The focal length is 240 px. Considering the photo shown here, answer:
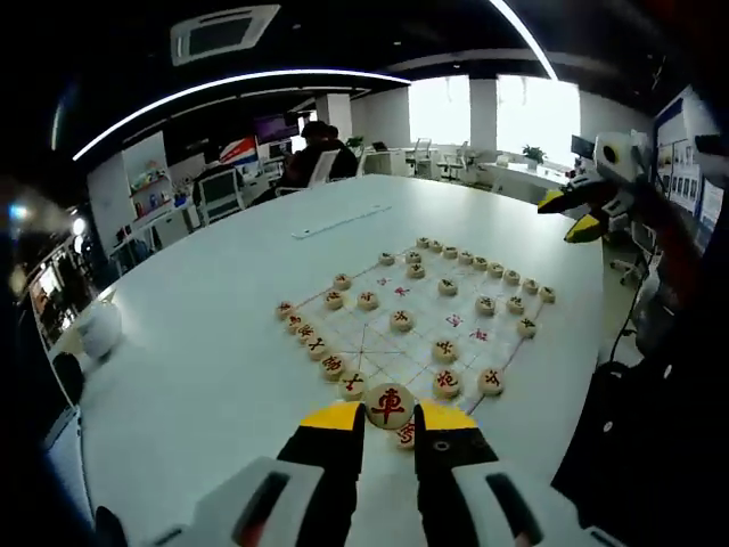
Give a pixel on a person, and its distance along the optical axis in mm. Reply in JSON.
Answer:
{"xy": [313, 148], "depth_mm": 1626}

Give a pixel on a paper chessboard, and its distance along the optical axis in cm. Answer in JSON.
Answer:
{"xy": [424, 308], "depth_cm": 29.8}

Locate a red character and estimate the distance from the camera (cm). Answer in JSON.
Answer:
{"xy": [390, 403], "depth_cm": 11.2}

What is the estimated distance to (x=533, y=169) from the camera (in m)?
2.17

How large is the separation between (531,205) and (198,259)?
1.07m

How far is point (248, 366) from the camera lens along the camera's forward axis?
0.761ft

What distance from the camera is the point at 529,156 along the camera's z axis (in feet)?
7.31

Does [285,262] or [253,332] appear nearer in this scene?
[253,332]

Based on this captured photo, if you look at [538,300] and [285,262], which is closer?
[538,300]

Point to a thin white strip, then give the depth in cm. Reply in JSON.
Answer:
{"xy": [340, 220], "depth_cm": 58.8}

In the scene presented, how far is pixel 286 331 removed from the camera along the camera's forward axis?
0.908ft

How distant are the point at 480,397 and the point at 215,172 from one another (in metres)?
2.77

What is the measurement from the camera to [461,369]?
21.9 cm

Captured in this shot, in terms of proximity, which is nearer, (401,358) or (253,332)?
(401,358)

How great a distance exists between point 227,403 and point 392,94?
6.18 m

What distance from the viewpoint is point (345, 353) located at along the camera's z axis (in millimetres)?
246

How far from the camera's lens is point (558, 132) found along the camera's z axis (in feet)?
8.12

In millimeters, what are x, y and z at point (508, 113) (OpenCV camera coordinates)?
(2264, -3221, 2924)

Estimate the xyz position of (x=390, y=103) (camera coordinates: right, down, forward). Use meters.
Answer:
(0.191, -4.446, 4.297)

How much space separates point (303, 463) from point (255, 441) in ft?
0.51

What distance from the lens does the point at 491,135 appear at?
3.39 meters

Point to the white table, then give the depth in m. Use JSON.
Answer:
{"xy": [228, 308], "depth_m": 0.322}
